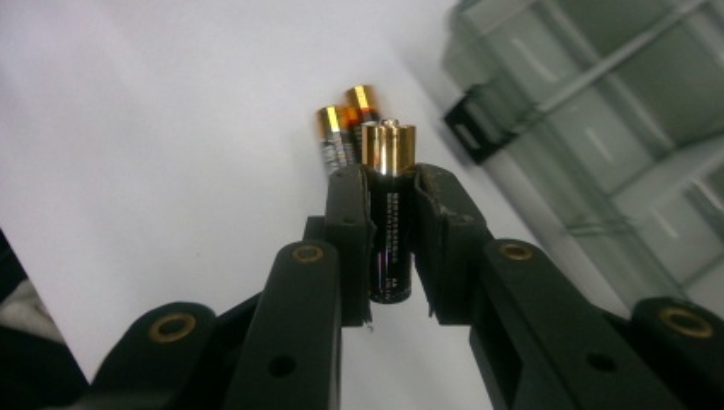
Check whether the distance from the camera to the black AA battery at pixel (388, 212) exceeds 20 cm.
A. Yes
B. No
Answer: B
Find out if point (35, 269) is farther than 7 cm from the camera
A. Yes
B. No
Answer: A
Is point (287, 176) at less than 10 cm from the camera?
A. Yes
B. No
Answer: B
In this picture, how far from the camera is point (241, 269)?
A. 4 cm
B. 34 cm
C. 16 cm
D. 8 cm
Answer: C
